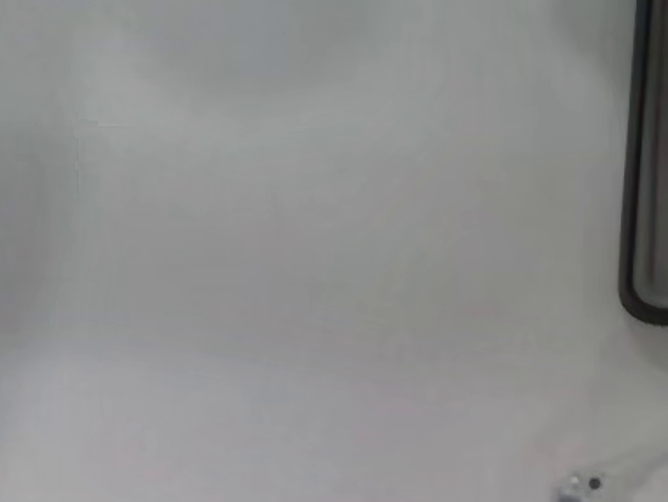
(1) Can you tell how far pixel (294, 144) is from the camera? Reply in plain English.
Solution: The camera depth at pixel (294, 144) is 28.5 centimetres.
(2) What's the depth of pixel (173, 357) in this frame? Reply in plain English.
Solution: Pixel (173, 357) sits 27.2 centimetres from the camera.
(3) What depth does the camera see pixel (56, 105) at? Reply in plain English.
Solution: Measured from the camera, pixel (56, 105) is 29.4 centimetres away.
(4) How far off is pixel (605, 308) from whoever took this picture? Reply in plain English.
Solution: Seen from the camera, pixel (605, 308) lies at a depth of 26.8 centimetres.
